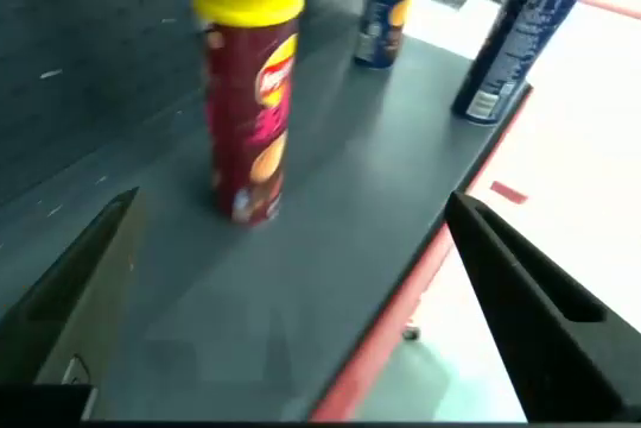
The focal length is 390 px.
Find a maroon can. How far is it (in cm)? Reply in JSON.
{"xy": [249, 52], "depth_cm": 24.4}
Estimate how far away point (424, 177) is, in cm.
43.6
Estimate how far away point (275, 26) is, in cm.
23.8
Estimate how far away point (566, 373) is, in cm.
7.5
